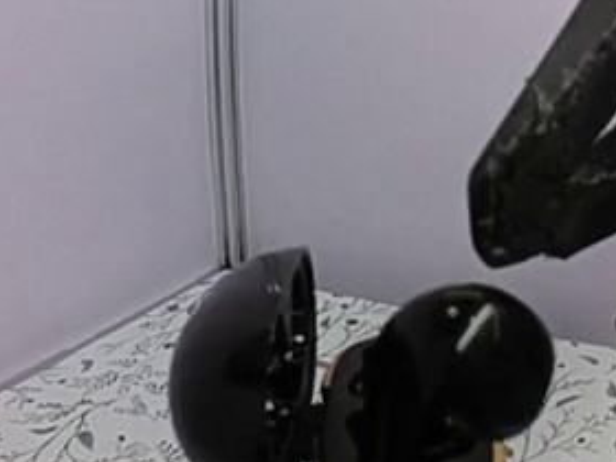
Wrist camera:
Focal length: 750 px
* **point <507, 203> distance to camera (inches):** 3
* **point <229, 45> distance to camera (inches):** 37
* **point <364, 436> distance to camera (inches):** 3
